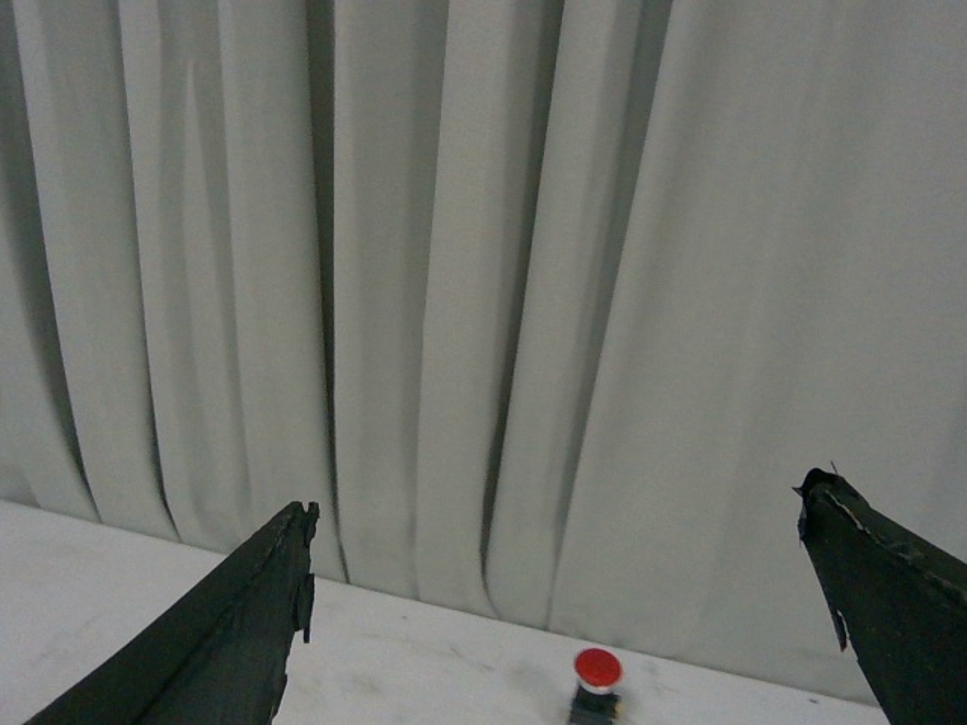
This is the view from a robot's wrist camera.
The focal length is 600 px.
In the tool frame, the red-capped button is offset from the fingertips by 8.1 centimeters right, 37.8 centimeters down and 22.3 centimeters forward.
